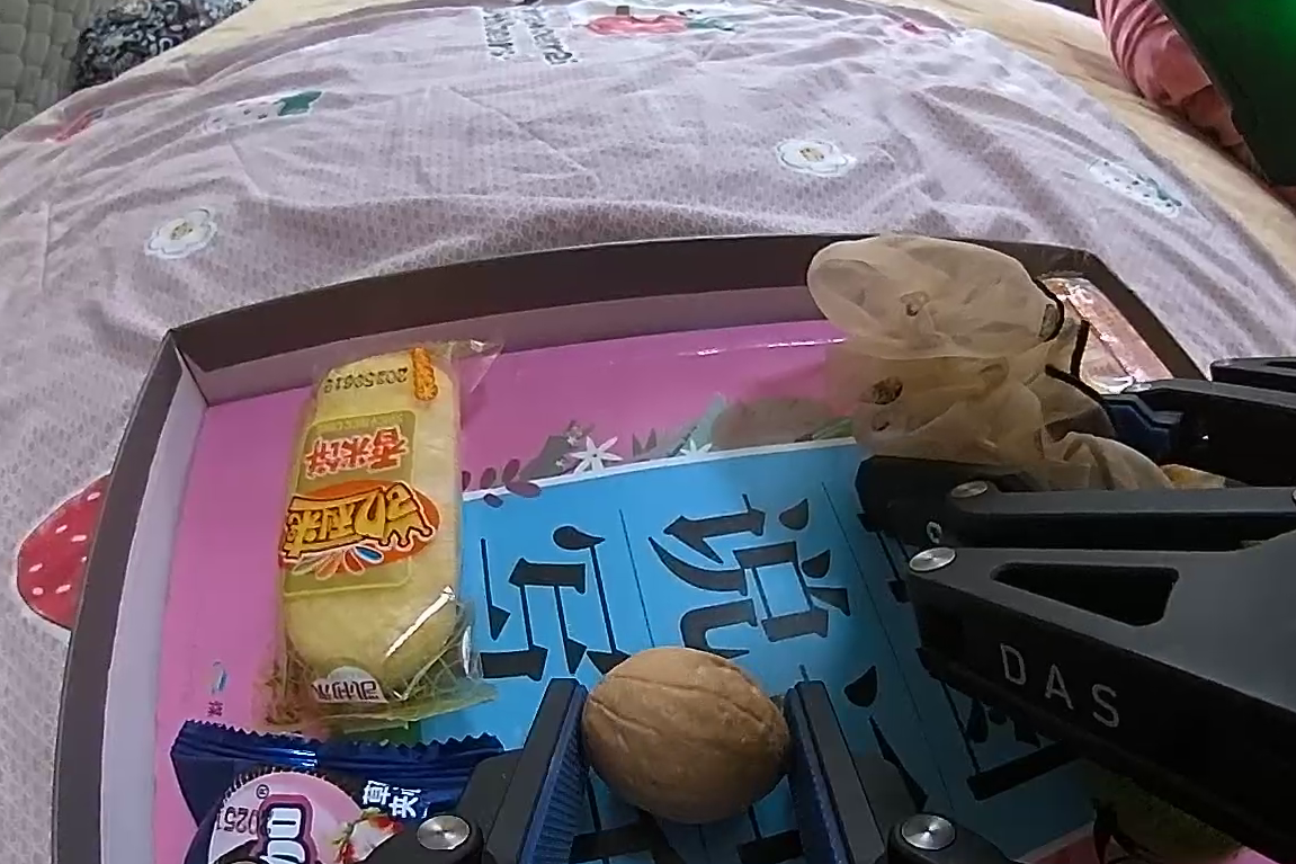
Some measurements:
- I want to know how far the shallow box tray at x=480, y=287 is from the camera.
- 17.3 centimetres
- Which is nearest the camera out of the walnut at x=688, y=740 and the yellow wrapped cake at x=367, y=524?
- The walnut
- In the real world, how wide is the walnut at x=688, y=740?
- 3.1 centimetres
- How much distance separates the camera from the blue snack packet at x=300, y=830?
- 9.0 centimetres
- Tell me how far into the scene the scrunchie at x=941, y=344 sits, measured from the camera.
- 12.9 centimetres
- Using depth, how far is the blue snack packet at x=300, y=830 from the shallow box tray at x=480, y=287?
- 13.9 centimetres
